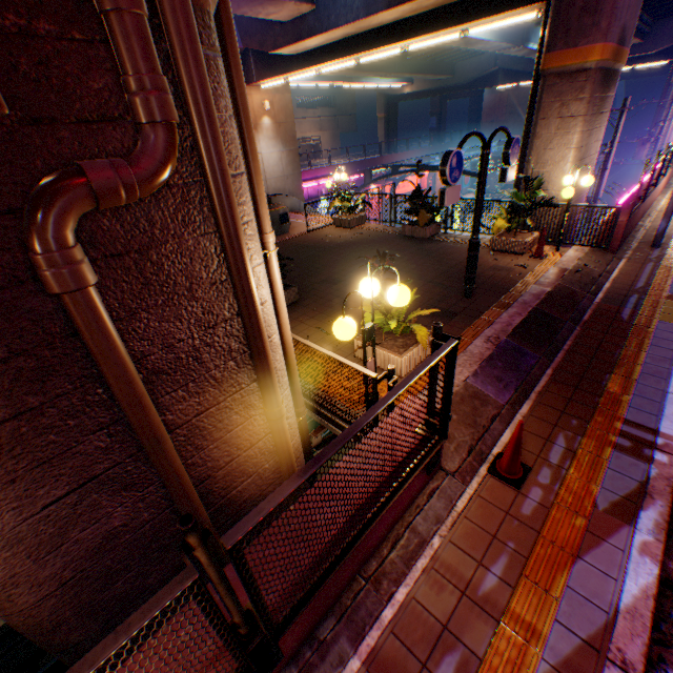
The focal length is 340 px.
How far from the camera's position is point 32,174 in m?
1.92

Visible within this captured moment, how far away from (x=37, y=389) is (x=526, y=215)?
11.6 meters

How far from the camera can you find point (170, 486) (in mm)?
2887

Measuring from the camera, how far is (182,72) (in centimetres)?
204

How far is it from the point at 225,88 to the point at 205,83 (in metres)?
0.57

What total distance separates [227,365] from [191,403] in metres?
0.47

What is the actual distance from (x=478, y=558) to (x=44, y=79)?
16.5 ft

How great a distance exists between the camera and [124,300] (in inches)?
96.9

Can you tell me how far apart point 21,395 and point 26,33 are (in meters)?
2.06

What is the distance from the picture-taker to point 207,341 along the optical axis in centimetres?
305

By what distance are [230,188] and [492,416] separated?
454cm

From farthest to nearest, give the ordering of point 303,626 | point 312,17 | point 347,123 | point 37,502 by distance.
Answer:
1. point 347,123
2. point 312,17
3. point 303,626
4. point 37,502

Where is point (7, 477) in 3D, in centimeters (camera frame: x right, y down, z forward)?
(-223, 96, 229)

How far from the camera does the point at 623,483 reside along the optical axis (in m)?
3.98

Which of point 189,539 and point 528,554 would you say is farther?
point 528,554

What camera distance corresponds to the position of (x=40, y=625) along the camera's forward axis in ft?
9.23

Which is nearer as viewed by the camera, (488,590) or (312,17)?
(488,590)

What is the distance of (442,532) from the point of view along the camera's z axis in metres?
3.68

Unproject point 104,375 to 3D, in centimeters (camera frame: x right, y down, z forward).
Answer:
(-158, 27, 229)

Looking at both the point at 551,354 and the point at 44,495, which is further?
the point at 551,354

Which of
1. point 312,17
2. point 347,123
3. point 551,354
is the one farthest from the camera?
point 347,123

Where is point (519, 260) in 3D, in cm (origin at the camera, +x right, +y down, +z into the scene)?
(532, -221, 975)

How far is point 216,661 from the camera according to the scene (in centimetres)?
215
